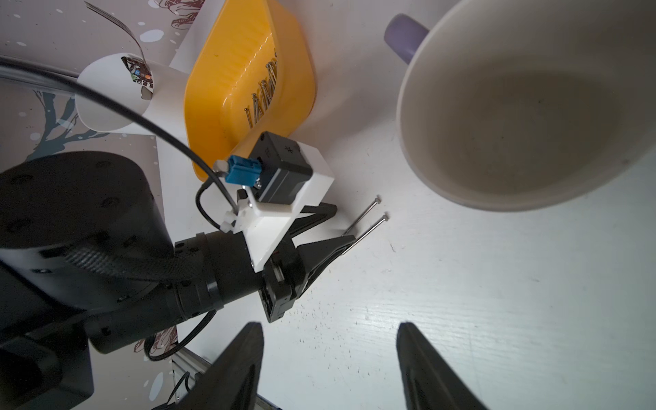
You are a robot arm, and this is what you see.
Input: What distance separates the cream mug near (515, 106) from the camera?
Options: 10.8 cm | 15.7 cm
Output: 15.7 cm
Input: What distance separates the surface at (192, 277) from the camera?
Options: 8.8 cm | 42.5 cm | 25.1 cm | 14.9 cm
Output: 14.9 cm
Input: What distance separates the surface at (535, 33) from the camera?
Options: 3.9 cm | 10.3 cm | 6.3 cm
Output: 10.3 cm
